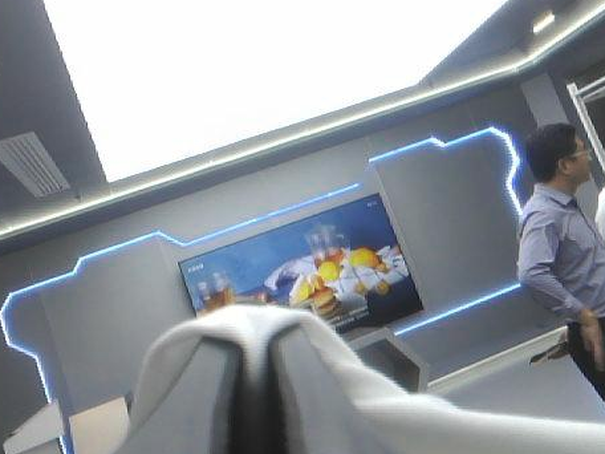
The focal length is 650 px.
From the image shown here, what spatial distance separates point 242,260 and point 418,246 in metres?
1.731

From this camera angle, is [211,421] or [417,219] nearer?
[211,421]

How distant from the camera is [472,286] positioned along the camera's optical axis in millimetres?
6341

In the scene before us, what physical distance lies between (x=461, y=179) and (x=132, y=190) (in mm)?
3274

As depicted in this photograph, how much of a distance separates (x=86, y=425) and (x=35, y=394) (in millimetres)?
1103

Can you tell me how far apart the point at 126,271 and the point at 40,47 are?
9.941 feet

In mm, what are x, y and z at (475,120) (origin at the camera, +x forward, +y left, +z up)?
(6969, -1794, 1120)

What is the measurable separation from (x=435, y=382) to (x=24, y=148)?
381.4 cm

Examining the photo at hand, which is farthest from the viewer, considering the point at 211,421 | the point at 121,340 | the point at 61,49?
the point at 121,340

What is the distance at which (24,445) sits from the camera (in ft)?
15.376

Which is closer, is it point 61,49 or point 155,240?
point 61,49

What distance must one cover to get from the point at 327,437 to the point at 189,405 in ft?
0.061

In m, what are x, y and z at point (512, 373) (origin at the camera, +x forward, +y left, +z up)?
(5.254, -1.592, -1.113)

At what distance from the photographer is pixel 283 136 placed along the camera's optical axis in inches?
224.54

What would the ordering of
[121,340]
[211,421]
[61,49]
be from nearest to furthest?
[211,421] < [61,49] < [121,340]

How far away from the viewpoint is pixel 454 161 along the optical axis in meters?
6.740

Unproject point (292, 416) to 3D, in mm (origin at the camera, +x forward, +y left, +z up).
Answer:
(86, 1, -24)

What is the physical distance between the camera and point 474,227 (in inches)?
258.10

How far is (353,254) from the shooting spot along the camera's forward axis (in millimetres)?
6069

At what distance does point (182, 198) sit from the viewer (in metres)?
5.803

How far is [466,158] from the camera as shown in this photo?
6.784 metres

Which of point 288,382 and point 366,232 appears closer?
point 288,382

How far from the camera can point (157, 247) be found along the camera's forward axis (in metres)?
5.614
